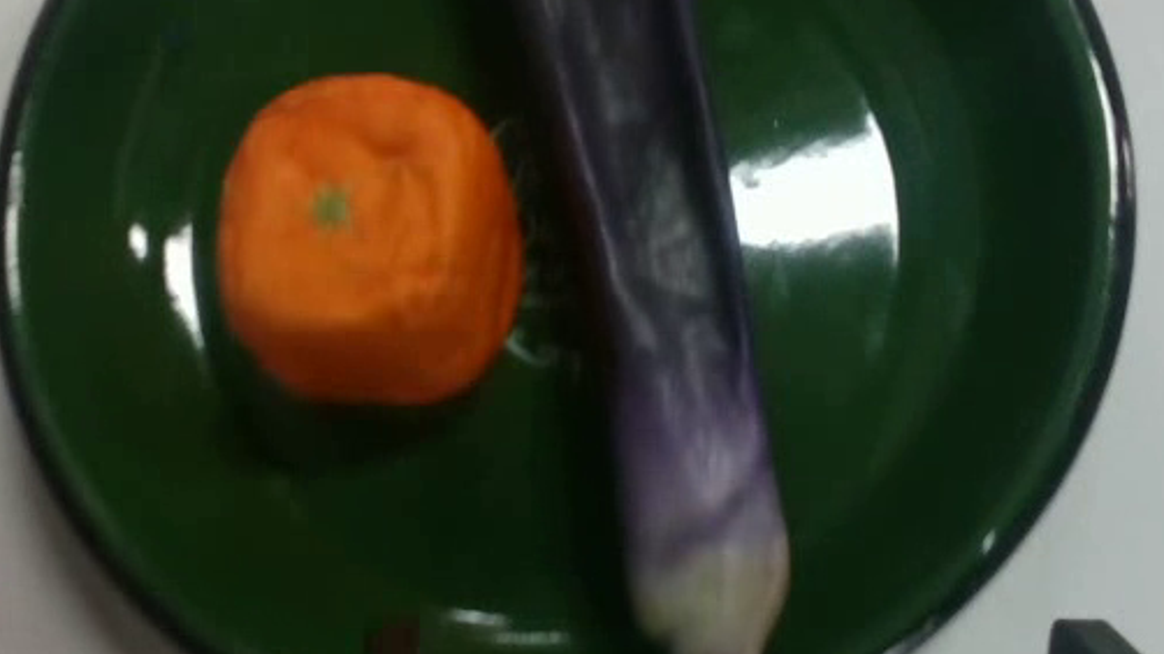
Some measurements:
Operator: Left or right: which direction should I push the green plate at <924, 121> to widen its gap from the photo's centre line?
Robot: right
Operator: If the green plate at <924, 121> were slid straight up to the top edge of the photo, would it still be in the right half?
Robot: yes
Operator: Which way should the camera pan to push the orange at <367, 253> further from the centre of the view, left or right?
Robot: right
